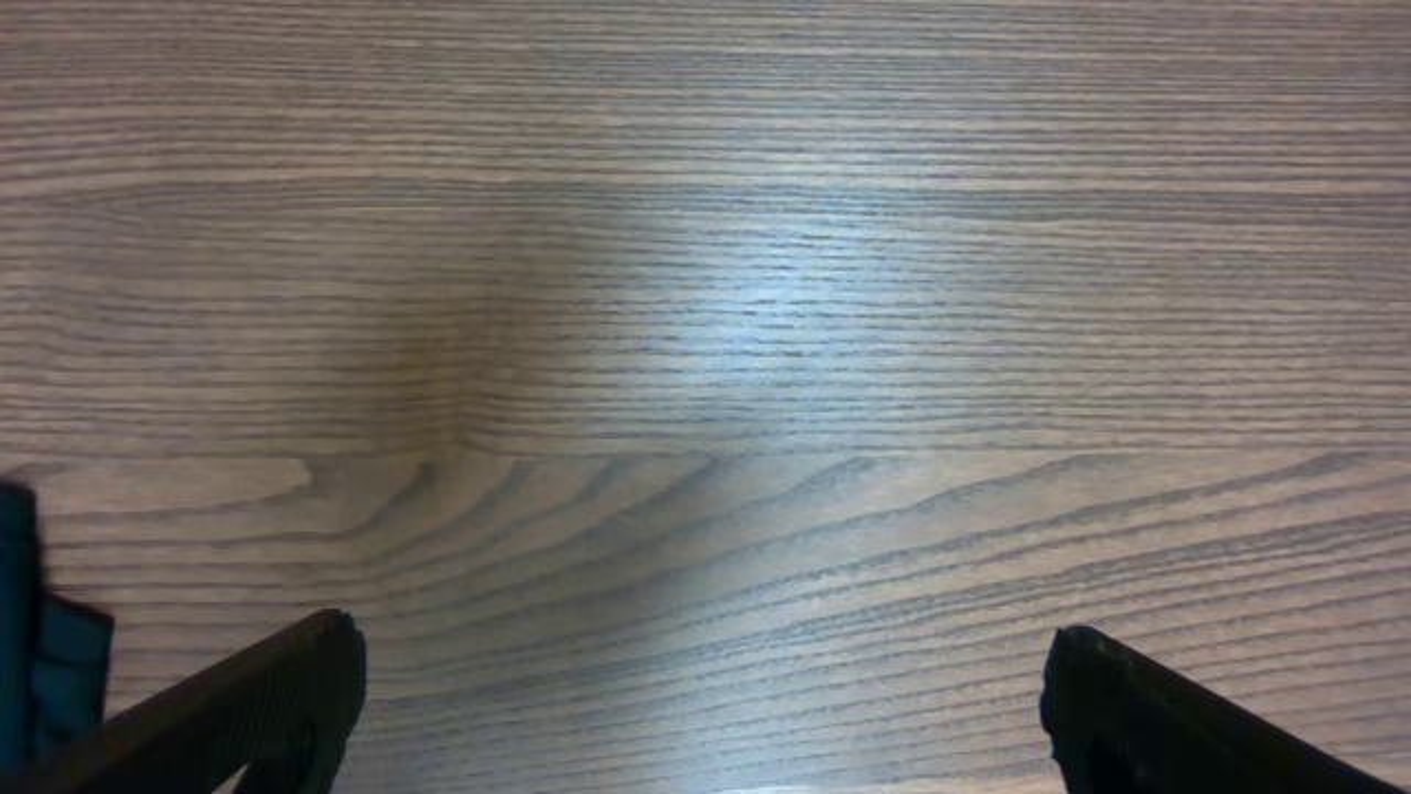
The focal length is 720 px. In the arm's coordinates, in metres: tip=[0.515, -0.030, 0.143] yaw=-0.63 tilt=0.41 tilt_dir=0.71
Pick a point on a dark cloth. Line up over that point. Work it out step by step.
Dark cloth: at (56, 636)
Going straight down, the gripper lands at: (662, 474)
Gap right in the picture ≈ -0.189 m
Gap up in the picture ≈ -0.048 m
Picture right, in the arm's axes = (cos(yaw), sin(yaw)) = (cos(-0.63), sin(-0.63)) = (0.808, -0.589)
Picture up, in the arm's axes = (-sin(yaw), cos(yaw)) = (0.589, 0.808)
Move = gap right · picture right + gap up · picture up = -0.189 · (0.808, -0.589) + (-0.048) · (0.589, 0.808) = (-0.181, 0.073) m
New position = tip + move = (0.515, -0.030) + (-0.181, 0.073) = (0.334, 0.043) m
Distance to move = √((-0.181)² + 0.073²) = 0.195 m
Lined up to begin with (within 0.02 m)? 0.195 ≥ 0.02, so no
